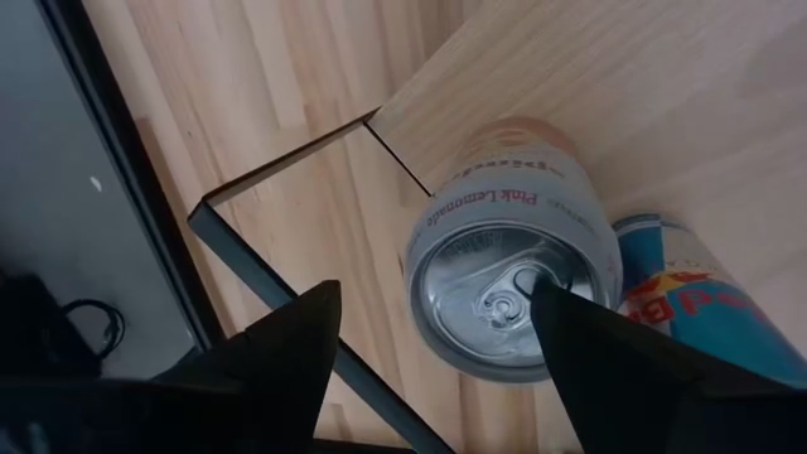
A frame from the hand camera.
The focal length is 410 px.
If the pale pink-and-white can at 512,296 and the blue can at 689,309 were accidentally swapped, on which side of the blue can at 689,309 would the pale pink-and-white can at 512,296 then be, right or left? Right.
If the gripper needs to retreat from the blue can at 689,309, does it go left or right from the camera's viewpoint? Left.
